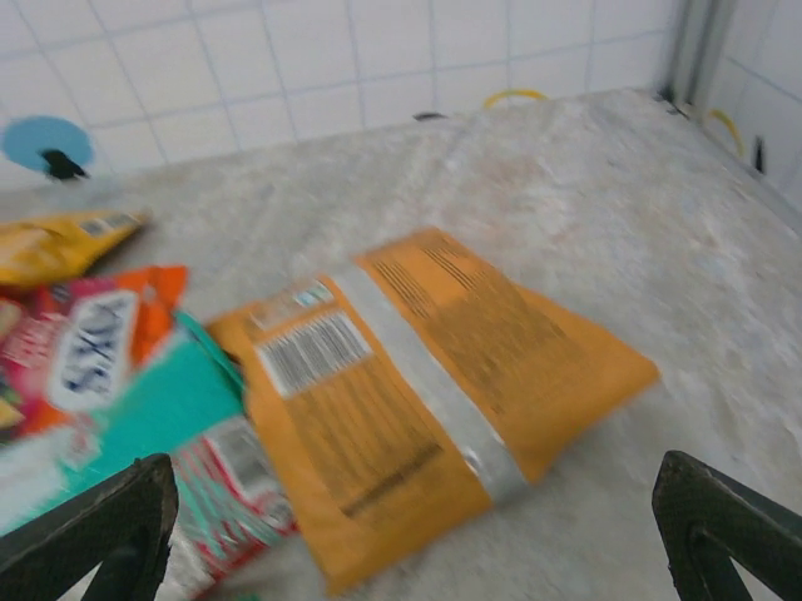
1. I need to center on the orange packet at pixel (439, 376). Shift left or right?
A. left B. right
B
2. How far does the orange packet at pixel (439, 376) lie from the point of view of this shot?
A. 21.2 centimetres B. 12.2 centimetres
A
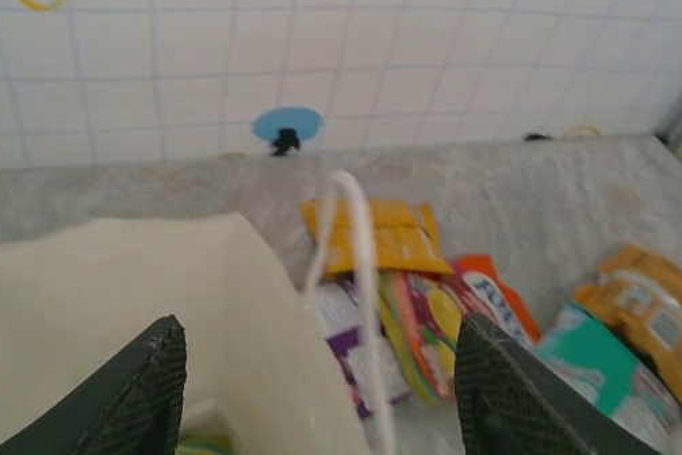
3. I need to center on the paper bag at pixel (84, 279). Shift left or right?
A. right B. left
B
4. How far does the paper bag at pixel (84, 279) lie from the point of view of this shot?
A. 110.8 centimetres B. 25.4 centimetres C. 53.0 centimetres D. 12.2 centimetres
B
